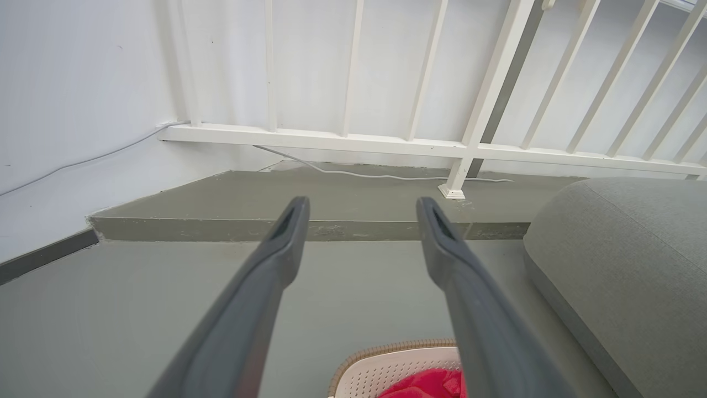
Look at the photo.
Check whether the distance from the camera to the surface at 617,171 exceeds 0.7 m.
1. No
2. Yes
2
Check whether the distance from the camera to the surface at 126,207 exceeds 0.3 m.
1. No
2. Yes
2
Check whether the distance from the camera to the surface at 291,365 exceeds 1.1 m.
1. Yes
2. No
2
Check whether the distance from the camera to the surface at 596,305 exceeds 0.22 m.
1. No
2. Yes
2
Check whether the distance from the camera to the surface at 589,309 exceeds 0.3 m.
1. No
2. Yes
2
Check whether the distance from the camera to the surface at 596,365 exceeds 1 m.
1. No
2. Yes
1
